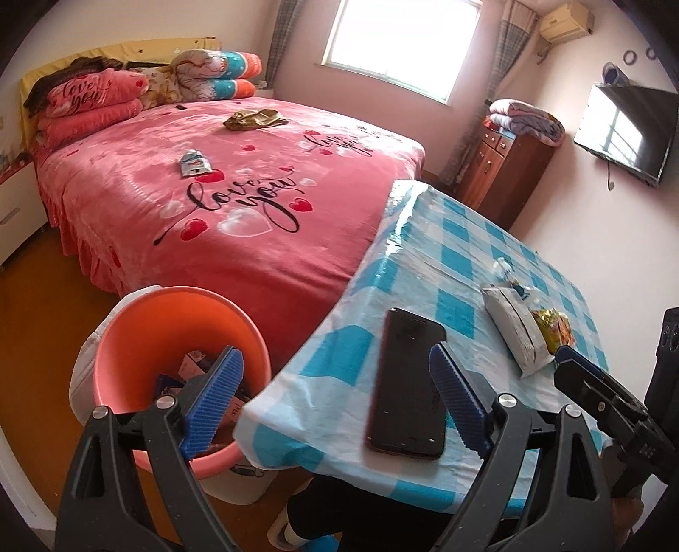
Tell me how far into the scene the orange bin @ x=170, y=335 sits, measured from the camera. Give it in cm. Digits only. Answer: 32.0
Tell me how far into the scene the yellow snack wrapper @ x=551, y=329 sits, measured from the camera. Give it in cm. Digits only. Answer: 28.4
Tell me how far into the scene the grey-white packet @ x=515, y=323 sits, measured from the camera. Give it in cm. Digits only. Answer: 26.7
